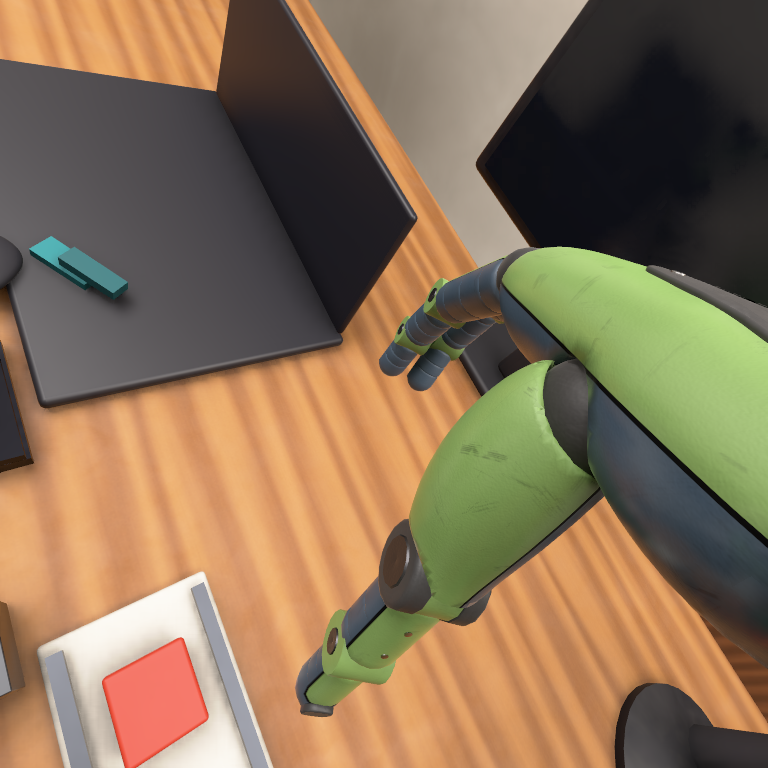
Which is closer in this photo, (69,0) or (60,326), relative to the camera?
(60,326)

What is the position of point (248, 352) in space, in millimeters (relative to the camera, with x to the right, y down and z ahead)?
(-152, -35, 499)

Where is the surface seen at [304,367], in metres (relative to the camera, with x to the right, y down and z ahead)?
(-0.097, -0.020, 0.540)

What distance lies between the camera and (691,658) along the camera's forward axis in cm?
59.5

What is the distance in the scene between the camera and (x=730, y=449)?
51 millimetres

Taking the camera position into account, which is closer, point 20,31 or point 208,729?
point 208,729

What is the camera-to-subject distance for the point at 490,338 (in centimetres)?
69.6

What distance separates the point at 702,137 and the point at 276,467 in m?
0.522

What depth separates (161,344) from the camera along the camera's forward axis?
1.504 ft

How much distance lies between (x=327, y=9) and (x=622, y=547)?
7.829 ft

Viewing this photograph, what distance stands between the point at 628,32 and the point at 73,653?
28.81 inches

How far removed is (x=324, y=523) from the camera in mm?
461

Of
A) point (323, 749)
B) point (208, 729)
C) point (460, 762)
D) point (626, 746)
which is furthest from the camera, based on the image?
point (626, 746)

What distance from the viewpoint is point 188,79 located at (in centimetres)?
69.4

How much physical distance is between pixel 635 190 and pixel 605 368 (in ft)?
1.648

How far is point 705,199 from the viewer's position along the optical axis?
0.424 metres

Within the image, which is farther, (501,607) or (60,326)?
(501,607)

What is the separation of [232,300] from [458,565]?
0.490 meters

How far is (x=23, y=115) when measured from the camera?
0.514m

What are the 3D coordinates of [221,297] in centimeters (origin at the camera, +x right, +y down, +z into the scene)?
(-18.9, -10.1, 51.7)

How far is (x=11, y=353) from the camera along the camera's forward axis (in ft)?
1.336

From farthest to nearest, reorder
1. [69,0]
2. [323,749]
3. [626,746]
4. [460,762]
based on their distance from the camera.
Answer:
[69,0] → [626,746] → [460,762] → [323,749]

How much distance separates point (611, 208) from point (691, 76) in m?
0.125
